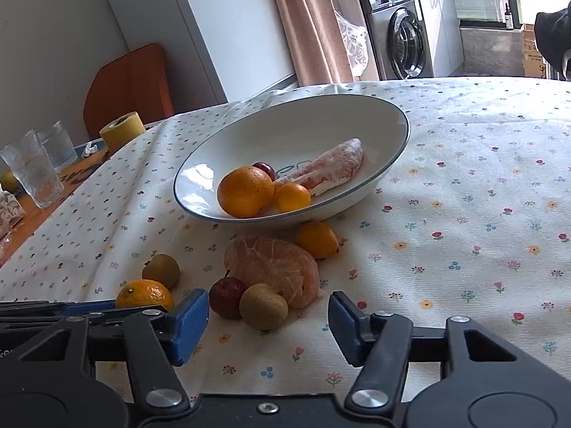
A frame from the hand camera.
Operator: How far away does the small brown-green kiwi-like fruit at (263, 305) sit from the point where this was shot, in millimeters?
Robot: Looking through the camera, the small brown-green kiwi-like fruit at (263, 305) is about 187 mm away.
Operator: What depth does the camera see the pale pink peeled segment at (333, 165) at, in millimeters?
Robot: The range from the camera to the pale pink peeled segment at (333, 165) is 267 mm.
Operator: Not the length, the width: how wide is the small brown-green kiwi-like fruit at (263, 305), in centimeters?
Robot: The span of the small brown-green kiwi-like fruit at (263, 305) from edge to edge is 2.7 cm.
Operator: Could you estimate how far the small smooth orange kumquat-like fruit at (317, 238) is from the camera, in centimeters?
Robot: The small smooth orange kumquat-like fruit at (317, 238) appears at a camera distance of 21.9 cm.
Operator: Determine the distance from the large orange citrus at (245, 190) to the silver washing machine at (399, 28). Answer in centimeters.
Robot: Going straight from the large orange citrus at (245, 190) to the silver washing machine at (399, 28) covers 175.9 cm.
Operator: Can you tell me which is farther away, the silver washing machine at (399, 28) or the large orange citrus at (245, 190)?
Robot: For the silver washing machine at (399, 28) versus the large orange citrus at (245, 190), the deeper object is the silver washing machine.
